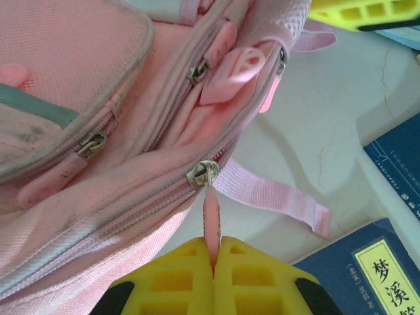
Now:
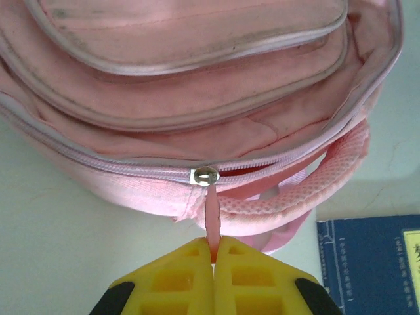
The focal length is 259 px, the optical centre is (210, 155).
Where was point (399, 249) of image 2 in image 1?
[356, 278]
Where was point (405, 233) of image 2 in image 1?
[357, 255]
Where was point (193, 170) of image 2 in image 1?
moved
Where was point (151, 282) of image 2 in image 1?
on the gripper
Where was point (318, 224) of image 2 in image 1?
hidden
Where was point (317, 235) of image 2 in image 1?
hidden
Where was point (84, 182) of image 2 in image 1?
out of view
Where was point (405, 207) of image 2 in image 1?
[352, 219]
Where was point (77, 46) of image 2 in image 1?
out of view
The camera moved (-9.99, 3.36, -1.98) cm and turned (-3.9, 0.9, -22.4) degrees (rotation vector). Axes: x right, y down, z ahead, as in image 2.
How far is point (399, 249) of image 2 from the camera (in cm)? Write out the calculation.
In image 1: (356, 278)
Lens distortion: small
With the camera's turn undone = (356, 278) rotated by (3.9, -0.9, 22.4) degrees = (294, 300)
Shift in x = 294 − 399 = -105 px
Pixels from centre = 294 − 210 = 84 px
Depth = (focal length × move right − pixels from centre × move ahead) / shift = (259 × (-9.99) − 84 × (-1.98)) / (-105) = (-2587.41 − (-166.32)) / (-105) = -2421.09 / (-105) = 23.1 cm
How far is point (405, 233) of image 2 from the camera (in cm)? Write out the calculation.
In image 1: (357, 255)
Lens distortion: small
With the camera's turn undone = (357, 255) rotated by (3.9, -0.9, 22.4) degrees = (304, 280)
Shift in x = 304 − 405 = -101 px
Pixels from centre = 304 − 210 = 94 px
Depth = (focal length × move right − pixels from centre × move ahead) / shift = (259 × (-9.99) − 94 × (-1.98)) / (-101) = (-2587.41 − (-186.12)) / (-101) = -2401.29 / (-101) = 23.8 cm
